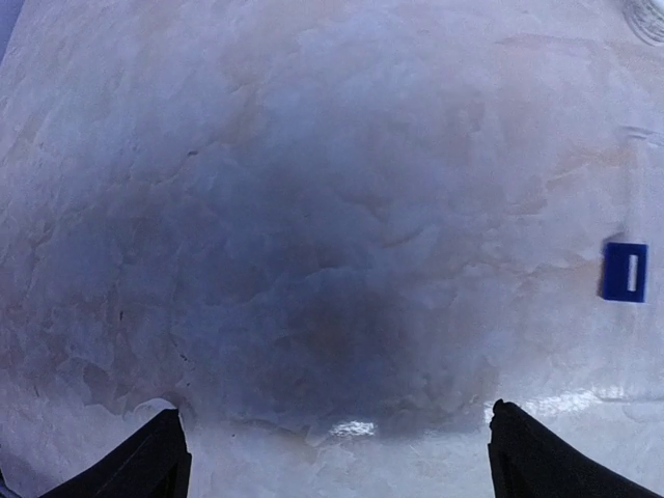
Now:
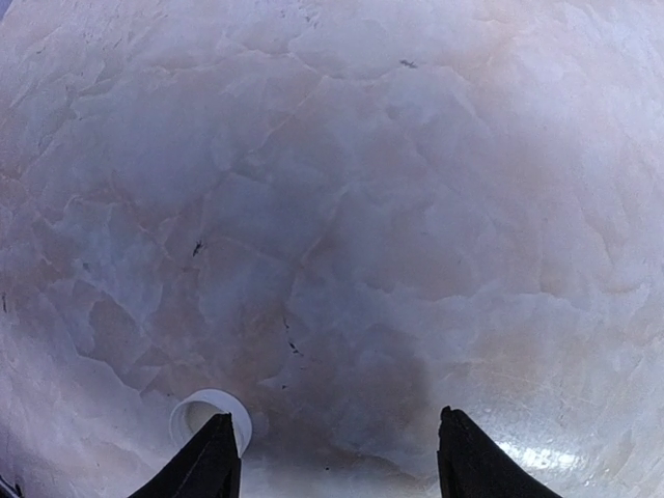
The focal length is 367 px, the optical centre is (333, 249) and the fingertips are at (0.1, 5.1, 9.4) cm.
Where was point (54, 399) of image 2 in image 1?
[80, 443]
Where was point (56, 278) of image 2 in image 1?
[60, 362]
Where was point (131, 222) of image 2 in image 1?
[87, 312]
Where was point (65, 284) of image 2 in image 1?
[66, 364]
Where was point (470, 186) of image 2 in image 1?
[247, 216]
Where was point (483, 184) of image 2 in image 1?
[255, 211]
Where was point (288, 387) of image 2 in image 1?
[190, 384]
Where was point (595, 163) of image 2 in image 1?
[341, 152]
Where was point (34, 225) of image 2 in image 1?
[39, 334]
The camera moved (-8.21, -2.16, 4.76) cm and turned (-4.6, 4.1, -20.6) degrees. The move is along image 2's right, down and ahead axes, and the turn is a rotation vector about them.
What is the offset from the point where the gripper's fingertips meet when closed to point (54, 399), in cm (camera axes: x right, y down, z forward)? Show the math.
In image 1: (80, 443)
Lens distortion: noticeable, but triangulation still works here
With the camera's turn undone = (80, 443) rotated by (4.6, -4.1, 20.6) degrees = (-2, 310)
Parallax in y = 310 - 399 = -89 px
Pixels from centre = 310 - 249 = 61 px
Depth = (focal length * move down - pixels from centre * move ahead) / parallax = (367 * (-2.16) - 61 * 4.76) / (-89) = (-792.72 - 290.36) / (-89) = -1083.08 / (-89) = 12.2 cm
Right of the camera ≈ -12.6 cm
Down from the camera ≈ 6.8 cm
From the fingertips = (right, down, depth) - fingertips = (-12.6, 6.8, 12.2) - (0.1, 5.1, 9.4) = (-12.7, 1.7, 2.8) cm
Between the fingers? no
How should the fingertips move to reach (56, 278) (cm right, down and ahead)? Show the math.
In image 1: (60, 362)
Lens distortion: too large to triangulate
Estimated depth ≈ 11.9 cm
Right of the camera ≈ -11.2 cm
Down from the camera ≈ 1.2 cm
From the fingertips = (right, down, depth) - fingertips = (-11.2, 1.2, 11.9) - (0.1, 5.1, 9.4) = (-11.3, -3.9, 2.5) cm
Between the fingers? no
